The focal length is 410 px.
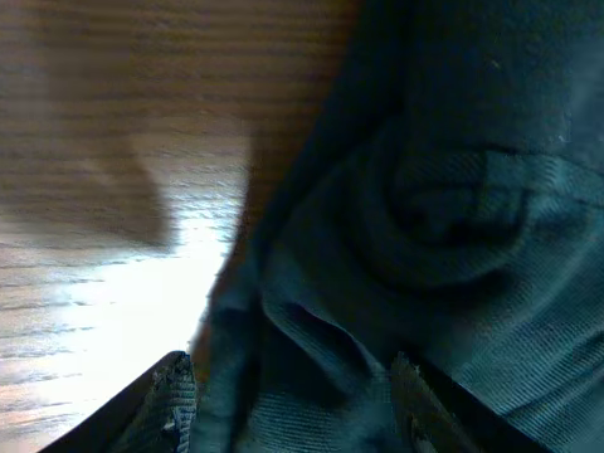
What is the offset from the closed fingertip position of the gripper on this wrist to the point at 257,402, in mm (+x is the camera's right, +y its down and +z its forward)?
(-11, 20, 29)

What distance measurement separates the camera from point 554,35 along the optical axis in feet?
0.357

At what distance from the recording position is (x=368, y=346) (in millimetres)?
114

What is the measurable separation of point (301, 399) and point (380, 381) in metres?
0.024

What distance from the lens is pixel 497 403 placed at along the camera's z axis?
0.122 m

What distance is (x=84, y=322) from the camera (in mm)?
117

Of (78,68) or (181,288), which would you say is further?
(181,288)

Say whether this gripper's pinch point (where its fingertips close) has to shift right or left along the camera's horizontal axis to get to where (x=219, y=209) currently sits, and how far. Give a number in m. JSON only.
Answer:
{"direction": "left", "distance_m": 0.021}

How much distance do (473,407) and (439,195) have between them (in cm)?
5.9

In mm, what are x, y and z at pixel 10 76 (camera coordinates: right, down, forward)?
(-66, -34, 91)

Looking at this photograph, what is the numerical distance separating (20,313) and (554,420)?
16.4 cm

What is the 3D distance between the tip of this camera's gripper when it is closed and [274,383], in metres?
0.033

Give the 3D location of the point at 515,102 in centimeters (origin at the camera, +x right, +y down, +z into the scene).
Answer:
(5.7, -3.3, 11.0)

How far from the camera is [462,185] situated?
0.359ft

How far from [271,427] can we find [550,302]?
9.1 cm

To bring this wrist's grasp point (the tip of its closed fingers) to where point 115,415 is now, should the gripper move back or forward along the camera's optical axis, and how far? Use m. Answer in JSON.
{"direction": "back", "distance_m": 0.033}

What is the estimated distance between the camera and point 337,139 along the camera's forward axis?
117 millimetres

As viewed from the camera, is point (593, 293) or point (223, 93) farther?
point (593, 293)

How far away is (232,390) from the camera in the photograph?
0.132m

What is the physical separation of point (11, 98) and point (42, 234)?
0.112 feet

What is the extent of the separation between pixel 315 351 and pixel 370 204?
1.83 inches

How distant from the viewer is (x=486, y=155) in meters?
0.110

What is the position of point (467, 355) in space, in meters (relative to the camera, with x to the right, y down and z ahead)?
(0.045, 0.035, 0.110)

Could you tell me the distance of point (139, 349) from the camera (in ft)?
0.409
